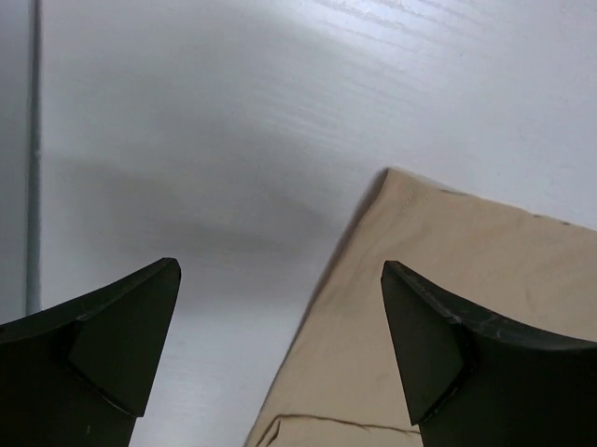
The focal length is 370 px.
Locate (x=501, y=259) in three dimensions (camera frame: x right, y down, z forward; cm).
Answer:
(12.3, 1.9, 21.3)

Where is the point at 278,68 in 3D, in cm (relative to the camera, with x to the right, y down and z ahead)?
(-0.5, -6.5, 14.8)

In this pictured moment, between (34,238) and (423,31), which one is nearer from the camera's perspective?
(423,31)

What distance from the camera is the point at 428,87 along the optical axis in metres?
0.158

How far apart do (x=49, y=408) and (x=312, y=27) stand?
0.145 metres

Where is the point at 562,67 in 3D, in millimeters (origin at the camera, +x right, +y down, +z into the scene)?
(119, -70, 159)

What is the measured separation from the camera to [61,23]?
0.438 feet

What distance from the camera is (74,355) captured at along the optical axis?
0.080 meters

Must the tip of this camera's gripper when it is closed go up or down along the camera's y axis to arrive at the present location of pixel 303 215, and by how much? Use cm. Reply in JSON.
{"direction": "up", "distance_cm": 2.3}

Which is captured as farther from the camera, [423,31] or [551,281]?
[551,281]

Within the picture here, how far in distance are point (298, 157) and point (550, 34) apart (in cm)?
11.7

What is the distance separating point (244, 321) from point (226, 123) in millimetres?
119

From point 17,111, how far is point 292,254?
139 millimetres

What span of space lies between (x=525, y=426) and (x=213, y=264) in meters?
0.158

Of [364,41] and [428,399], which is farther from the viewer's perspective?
[364,41]

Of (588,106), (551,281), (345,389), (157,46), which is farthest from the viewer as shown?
(345,389)

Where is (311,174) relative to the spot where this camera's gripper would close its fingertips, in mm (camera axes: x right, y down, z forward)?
(15, -42, 25)

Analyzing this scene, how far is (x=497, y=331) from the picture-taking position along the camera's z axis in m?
0.076

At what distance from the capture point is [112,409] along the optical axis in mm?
97

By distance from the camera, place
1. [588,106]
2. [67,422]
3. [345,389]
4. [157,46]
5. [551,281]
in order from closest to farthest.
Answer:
1. [67,422]
2. [157,46]
3. [588,106]
4. [551,281]
5. [345,389]

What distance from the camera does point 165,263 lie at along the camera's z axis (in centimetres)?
13.9

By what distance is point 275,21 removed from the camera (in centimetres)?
13.9

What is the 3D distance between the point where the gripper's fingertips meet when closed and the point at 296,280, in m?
0.060

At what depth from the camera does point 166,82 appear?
0.482ft

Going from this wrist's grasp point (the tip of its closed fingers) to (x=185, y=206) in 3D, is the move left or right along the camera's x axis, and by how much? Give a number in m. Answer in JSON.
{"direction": "left", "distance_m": 0.046}

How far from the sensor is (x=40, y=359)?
7.0 cm

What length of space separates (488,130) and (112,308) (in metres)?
0.172
